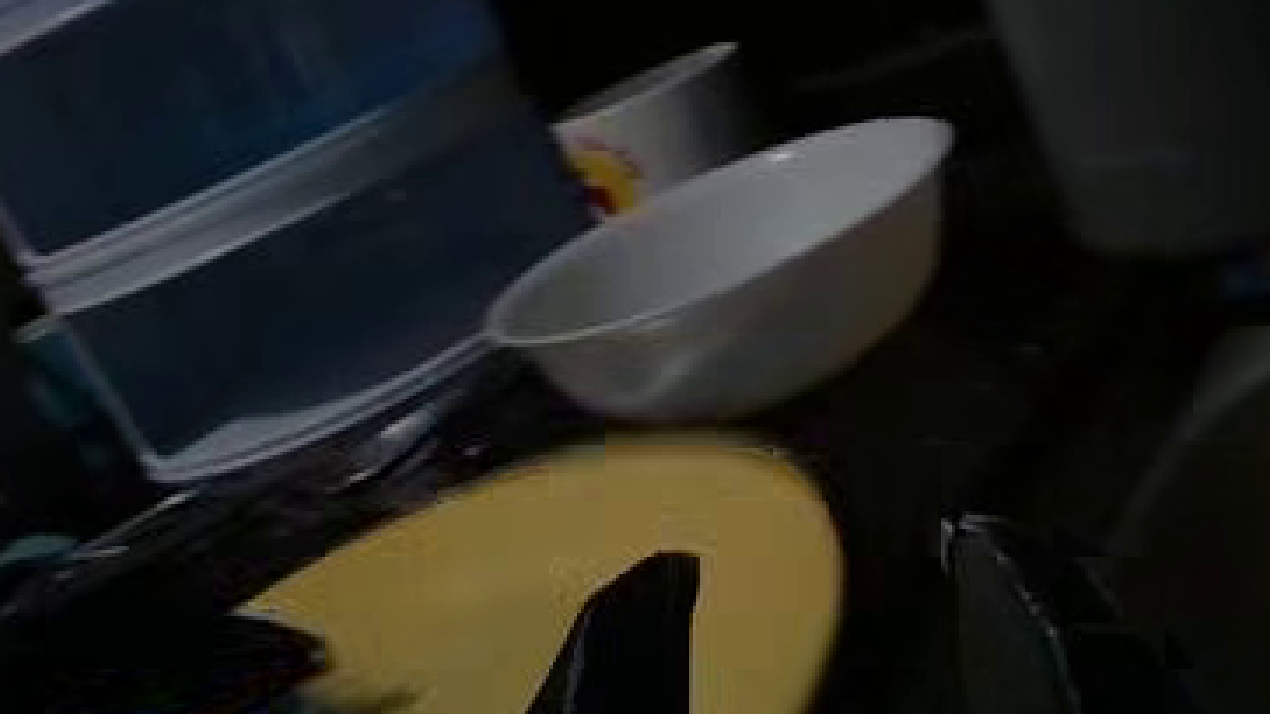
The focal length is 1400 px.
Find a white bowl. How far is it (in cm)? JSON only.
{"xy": [722, 299], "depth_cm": 37.9}
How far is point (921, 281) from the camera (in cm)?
41.4
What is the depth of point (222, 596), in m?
0.45
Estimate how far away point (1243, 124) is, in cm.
38.1
